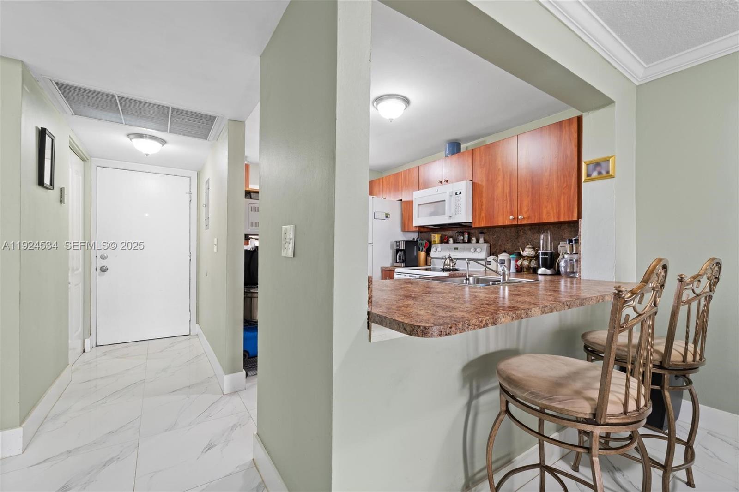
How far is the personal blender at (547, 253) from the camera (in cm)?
264.3
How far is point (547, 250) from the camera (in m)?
2.571
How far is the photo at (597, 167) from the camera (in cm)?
222.7
